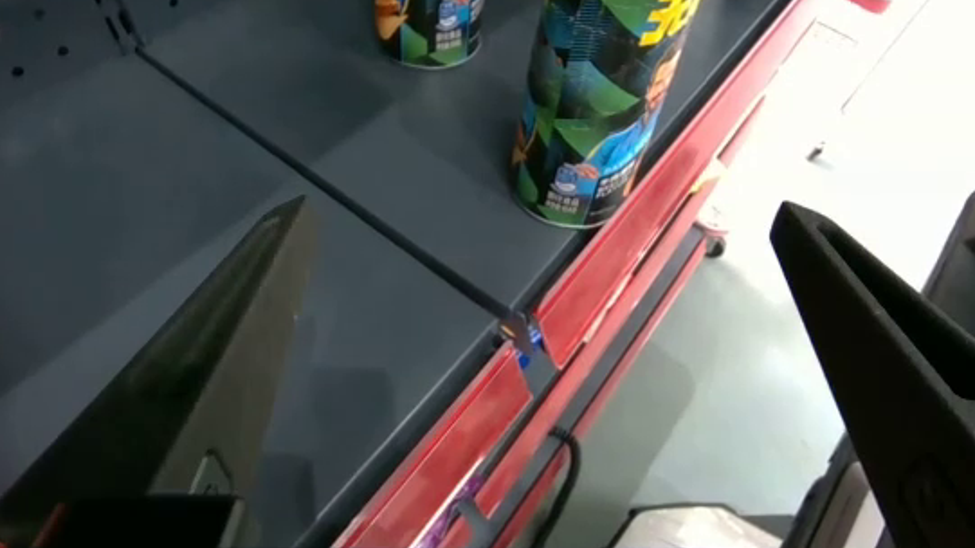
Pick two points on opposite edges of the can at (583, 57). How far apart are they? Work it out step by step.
True size ~ 5.9 cm
Edges: (533, 47), (671, 75)
Size in pixels = sqrt((671 - 533)**2 + (75 - 47)**2) = 141 px
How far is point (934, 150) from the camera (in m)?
1.606
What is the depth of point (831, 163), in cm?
158.5
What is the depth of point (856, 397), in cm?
10.3
